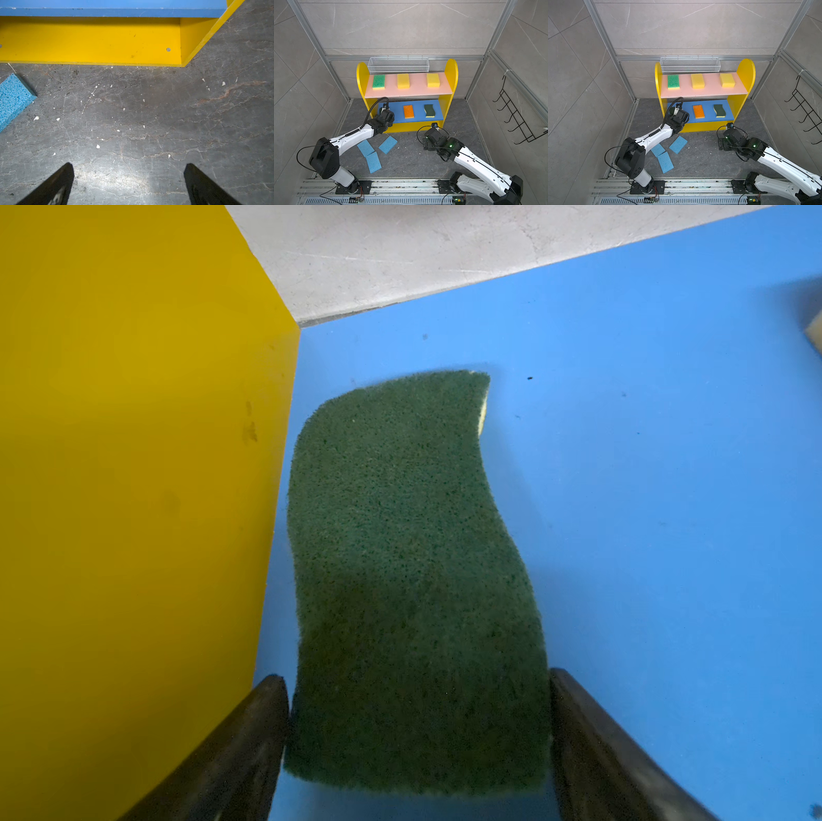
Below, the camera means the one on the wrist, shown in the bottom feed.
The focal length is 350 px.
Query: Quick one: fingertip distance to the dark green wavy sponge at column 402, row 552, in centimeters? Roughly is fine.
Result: I estimate 4 centimeters.
